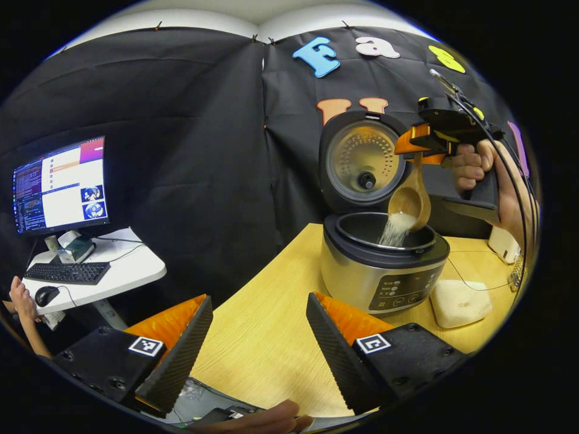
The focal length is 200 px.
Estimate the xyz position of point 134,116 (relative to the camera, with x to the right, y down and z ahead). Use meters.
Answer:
(-0.586, -0.468, 0.463)

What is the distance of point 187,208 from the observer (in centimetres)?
70.7

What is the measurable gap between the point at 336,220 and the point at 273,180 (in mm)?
606

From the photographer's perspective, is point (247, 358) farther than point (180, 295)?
No

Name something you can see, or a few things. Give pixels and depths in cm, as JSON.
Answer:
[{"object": "table", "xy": [262, 337], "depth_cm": 24.6}, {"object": "open cooker", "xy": [383, 265], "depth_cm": 22.0}]

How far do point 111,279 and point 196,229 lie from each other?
19.06 inches

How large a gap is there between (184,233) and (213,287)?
1.167 ft

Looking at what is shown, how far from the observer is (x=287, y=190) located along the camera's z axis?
2.976ft

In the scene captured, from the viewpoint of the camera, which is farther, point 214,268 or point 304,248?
point 214,268

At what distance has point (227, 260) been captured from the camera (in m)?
0.860

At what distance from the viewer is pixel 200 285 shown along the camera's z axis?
2.603 ft

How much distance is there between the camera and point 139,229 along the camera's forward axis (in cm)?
59.5

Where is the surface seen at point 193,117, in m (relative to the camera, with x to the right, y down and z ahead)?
(-0.386, -0.487, 0.638)

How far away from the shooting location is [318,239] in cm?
67.4

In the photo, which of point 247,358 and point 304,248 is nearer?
point 247,358

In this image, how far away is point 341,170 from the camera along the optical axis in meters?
0.397

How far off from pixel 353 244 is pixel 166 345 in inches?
10.64

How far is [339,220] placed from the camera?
1.216 feet
